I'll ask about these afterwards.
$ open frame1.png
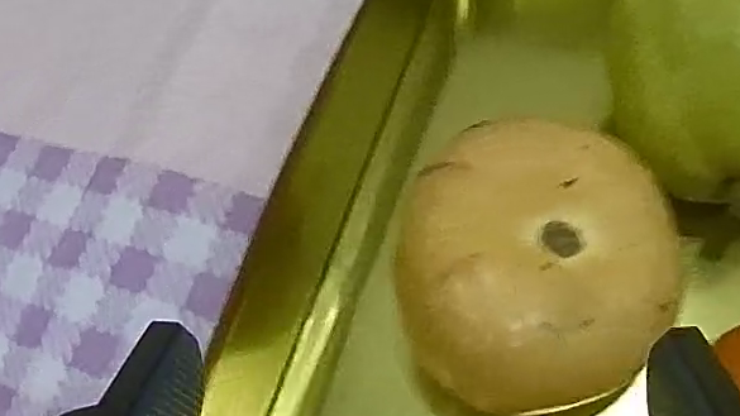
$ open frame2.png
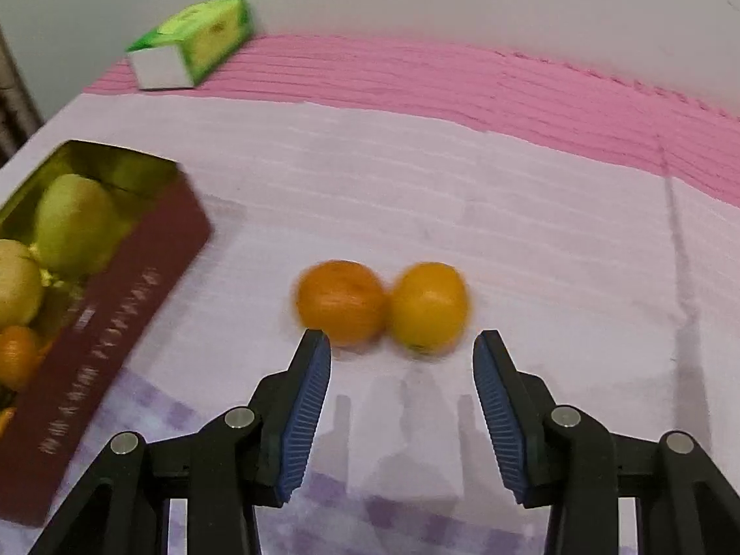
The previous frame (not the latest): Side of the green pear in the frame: right.
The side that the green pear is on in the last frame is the left.
